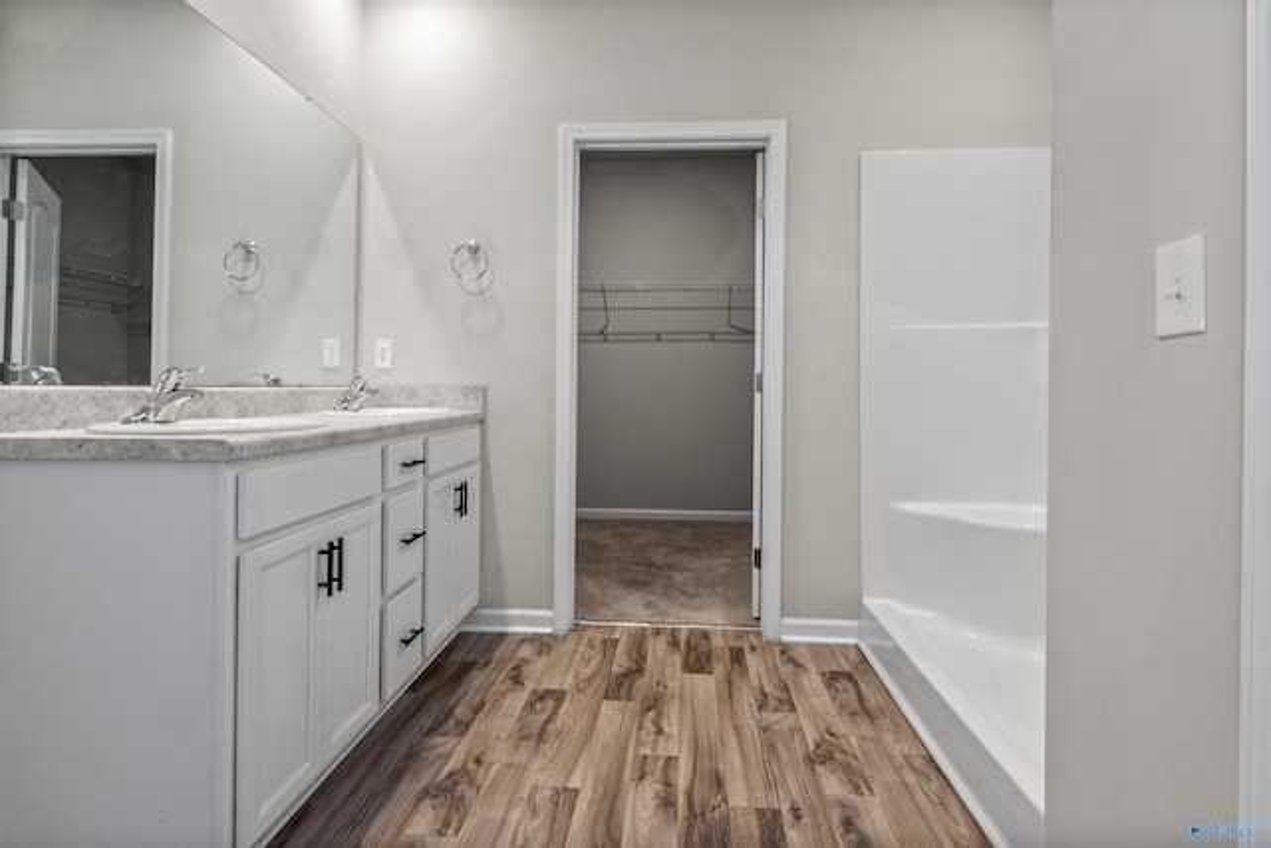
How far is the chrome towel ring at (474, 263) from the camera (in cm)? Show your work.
Edge pixels: (472, 238), (472, 294)
Actual span ≈ 22.2 cm
Span in the image = 294 - 238 = 56 px
Focal length ≈ 690 px
Distance = focal length × actual span / span in the image = 690 × 22.2 / 56 = 273.5 cm
